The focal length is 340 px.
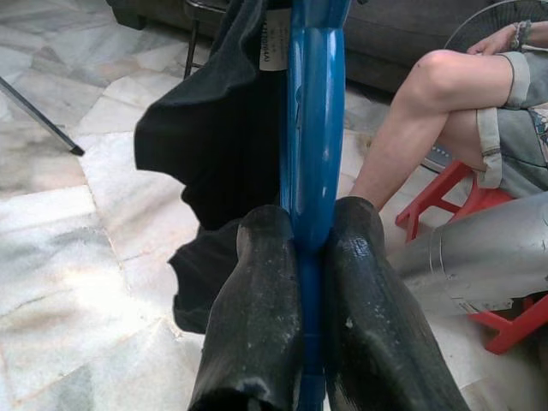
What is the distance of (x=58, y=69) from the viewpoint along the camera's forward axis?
135.5cm

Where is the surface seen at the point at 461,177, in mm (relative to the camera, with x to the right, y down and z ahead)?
(493, -87, 932)

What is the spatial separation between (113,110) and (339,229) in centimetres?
138.6

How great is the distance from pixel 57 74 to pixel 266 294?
1.642m

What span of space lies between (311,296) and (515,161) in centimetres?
71.9

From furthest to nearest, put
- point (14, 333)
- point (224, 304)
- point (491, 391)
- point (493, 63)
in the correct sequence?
point (491, 391), point (14, 333), point (493, 63), point (224, 304)

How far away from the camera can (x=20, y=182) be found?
1.009 metres

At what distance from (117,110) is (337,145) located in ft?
4.539

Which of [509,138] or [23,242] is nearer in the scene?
[509,138]

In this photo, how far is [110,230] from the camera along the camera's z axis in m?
0.956

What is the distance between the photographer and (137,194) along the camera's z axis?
104.6 centimetres

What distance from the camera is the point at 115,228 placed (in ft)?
3.163

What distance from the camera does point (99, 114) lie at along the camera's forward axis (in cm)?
123.7

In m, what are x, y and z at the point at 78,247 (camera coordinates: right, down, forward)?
(-0.536, 0.099, 0.914)

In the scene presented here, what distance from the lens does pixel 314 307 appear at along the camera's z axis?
7.1 centimetres

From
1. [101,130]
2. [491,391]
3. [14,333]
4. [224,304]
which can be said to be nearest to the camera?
[224,304]

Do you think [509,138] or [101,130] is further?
[101,130]

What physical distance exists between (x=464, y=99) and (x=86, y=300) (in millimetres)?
934

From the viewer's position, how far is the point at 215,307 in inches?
2.56

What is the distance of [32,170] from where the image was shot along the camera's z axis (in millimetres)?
1040

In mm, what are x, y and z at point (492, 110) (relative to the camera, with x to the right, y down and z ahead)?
(393, -184, 633)

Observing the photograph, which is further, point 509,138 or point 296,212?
point 509,138

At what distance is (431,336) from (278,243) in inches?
1.28
